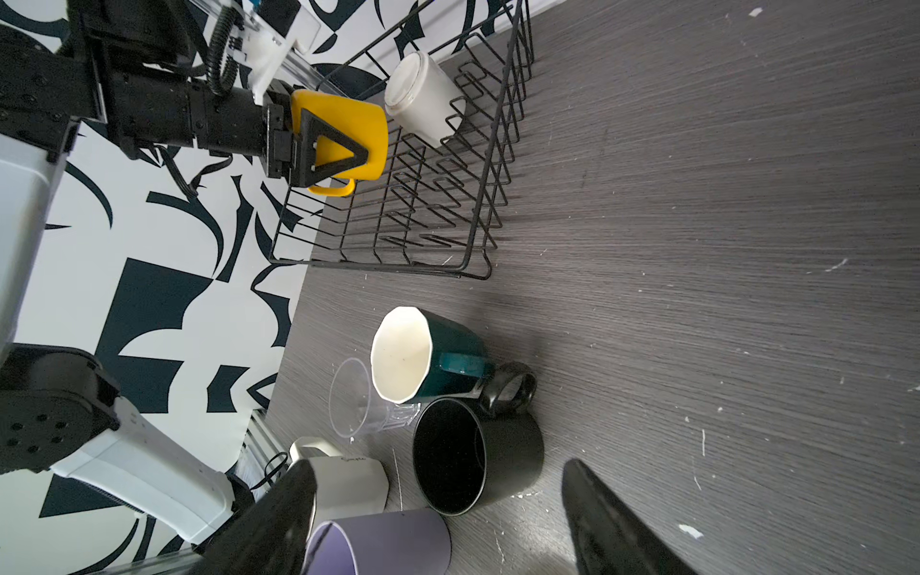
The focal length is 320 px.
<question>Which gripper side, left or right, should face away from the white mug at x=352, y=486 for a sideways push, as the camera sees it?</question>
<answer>right</answer>
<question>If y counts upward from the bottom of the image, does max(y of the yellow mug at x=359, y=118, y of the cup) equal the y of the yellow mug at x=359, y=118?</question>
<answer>yes</answer>
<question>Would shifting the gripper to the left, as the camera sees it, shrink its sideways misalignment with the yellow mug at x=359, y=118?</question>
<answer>yes</answer>
